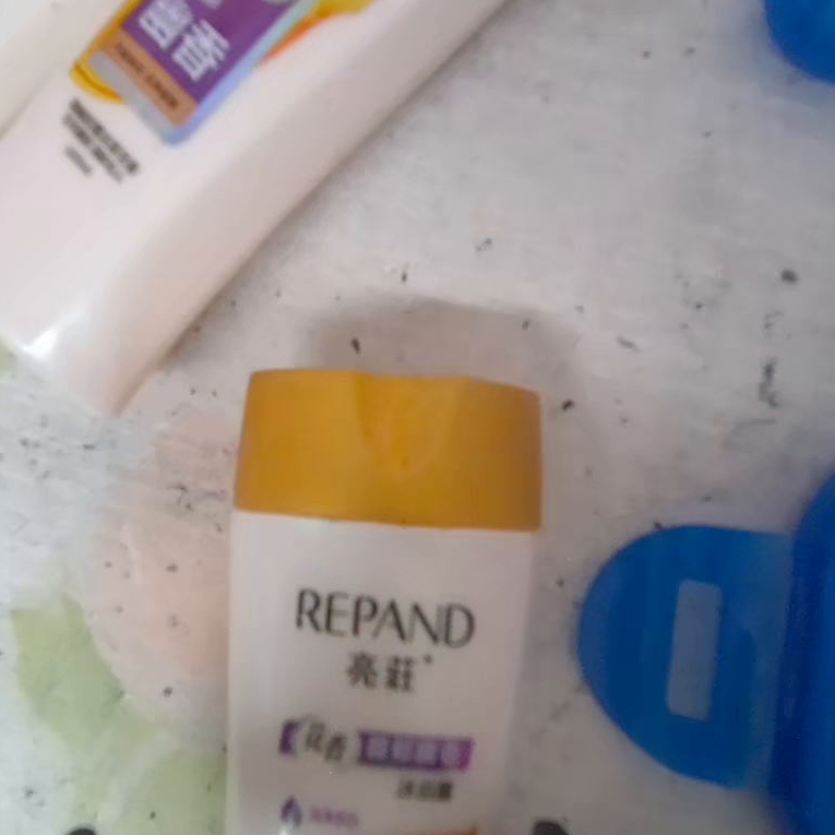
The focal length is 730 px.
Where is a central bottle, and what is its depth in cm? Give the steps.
Position in the image: (386, 641)
Edge pixels: (227, 714), (512, 723)
Apparent size = sqrt((512 - 227)**2 + (723 - 714)**2) = 285 px
Actual size ~ 3.9 cm
Distance from the camera = focal length * actual size / apparent size = 730 * 3.9 / 285 = 10.0 cm
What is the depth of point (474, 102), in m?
0.118
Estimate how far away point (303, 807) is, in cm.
9.6
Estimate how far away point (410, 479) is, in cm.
9.8
